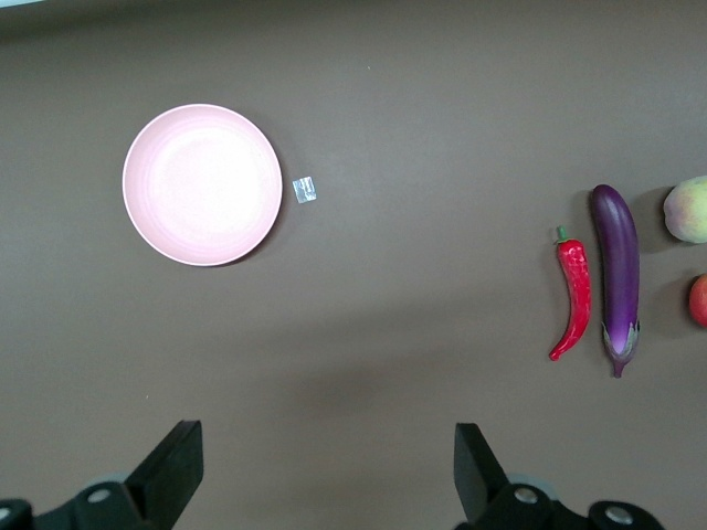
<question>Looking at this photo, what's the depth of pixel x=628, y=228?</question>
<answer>The depth is 518mm.</answer>
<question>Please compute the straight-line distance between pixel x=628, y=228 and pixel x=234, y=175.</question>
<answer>Straight line: 491mm.</answer>
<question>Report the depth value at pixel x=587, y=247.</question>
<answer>Roughly 559mm.</answer>
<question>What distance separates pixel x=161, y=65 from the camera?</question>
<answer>It's 537mm away.</answer>
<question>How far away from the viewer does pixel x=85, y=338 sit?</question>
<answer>Pixel x=85, y=338 sits about 567mm away.</answer>
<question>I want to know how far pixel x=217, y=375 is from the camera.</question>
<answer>Roughly 571mm.</answer>
